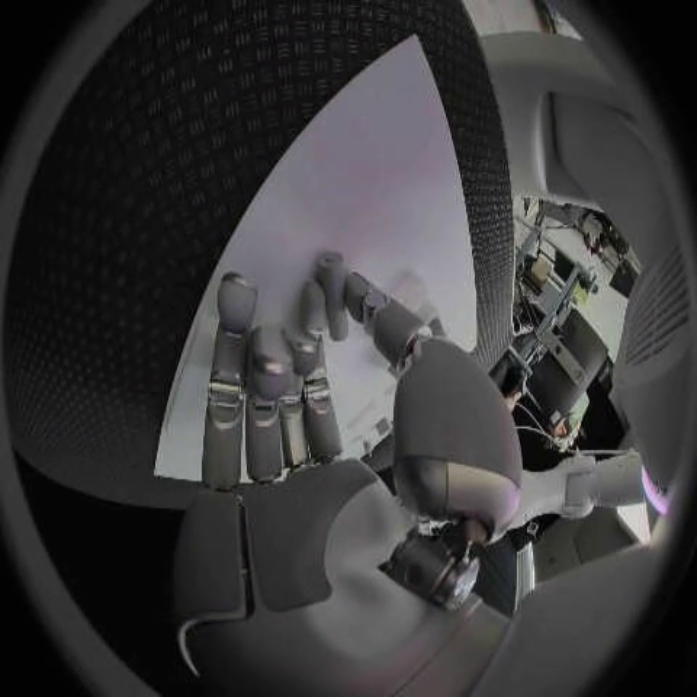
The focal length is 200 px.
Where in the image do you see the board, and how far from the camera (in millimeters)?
[363, 189], 96 millimeters

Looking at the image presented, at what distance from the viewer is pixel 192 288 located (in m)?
0.088

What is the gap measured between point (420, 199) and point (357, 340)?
0.335 feet

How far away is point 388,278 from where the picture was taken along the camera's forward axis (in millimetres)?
143

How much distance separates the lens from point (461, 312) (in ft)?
0.743

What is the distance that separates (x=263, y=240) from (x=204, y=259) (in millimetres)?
34

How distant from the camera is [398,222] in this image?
118mm

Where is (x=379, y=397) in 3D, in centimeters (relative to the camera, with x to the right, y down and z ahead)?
(4.6, 5.4, 25.4)

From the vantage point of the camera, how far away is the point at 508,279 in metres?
0.260

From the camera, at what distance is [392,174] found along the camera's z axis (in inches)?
3.83

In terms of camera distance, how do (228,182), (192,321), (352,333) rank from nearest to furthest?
(228,182)
(192,321)
(352,333)

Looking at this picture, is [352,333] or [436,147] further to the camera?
[352,333]

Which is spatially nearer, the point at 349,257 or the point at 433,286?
the point at 349,257

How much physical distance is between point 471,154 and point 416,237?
76 millimetres

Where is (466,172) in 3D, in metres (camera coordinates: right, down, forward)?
(0.096, -0.110, 0.113)

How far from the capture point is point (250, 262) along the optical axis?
0.094 meters

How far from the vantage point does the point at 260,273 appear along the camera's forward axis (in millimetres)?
100

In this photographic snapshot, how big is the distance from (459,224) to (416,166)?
0.070m
